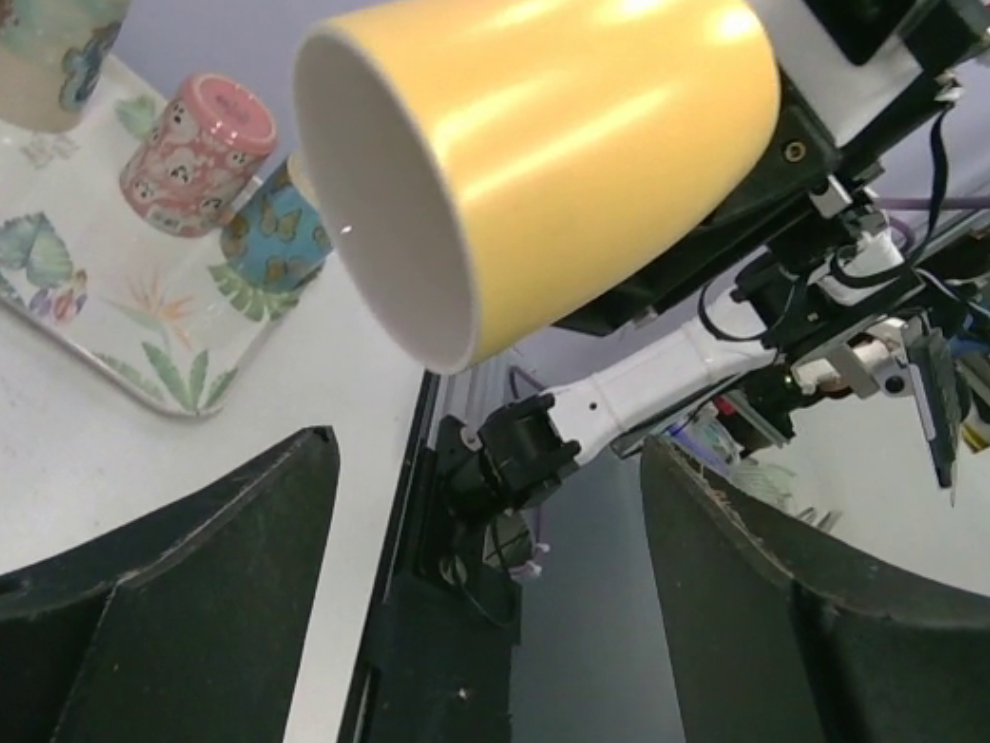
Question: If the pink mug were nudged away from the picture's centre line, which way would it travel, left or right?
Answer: left

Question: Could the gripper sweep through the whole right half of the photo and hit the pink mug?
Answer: no

